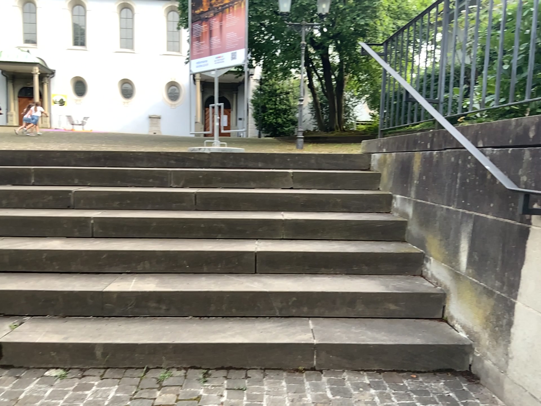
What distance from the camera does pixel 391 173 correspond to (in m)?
3.37

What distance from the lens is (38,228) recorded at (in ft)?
10.1

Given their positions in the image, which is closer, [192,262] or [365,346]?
[365,346]

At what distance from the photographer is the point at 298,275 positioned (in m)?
2.59

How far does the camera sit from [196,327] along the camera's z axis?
2318 mm

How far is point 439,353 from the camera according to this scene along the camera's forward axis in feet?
6.99

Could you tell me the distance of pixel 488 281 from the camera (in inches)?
79.2

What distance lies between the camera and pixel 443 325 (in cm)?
232

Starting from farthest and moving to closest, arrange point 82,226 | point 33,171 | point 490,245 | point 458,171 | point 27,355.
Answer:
point 33,171, point 82,226, point 458,171, point 27,355, point 490,245

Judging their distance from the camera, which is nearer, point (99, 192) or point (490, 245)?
point (490, 245)

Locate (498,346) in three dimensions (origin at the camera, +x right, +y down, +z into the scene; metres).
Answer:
(0.98, 0.61, 1.91)

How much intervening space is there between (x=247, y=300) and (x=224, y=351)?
1.06 ft

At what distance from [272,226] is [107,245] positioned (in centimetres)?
108

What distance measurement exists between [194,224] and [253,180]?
775mm

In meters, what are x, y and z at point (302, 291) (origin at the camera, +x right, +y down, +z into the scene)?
(0.20, 0.48, 2.45)

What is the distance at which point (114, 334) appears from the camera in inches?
88.0

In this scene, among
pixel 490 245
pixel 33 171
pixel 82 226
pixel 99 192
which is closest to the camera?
pixel 490 245

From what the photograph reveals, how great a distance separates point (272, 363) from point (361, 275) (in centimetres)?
78

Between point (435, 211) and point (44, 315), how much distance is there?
221 centimetres

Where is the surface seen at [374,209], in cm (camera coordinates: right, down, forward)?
(79, 4, 329)

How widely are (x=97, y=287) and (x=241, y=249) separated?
0.86 metres

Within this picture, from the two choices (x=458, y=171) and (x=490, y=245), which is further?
(x=458, y=171)

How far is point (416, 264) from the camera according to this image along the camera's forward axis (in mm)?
2715
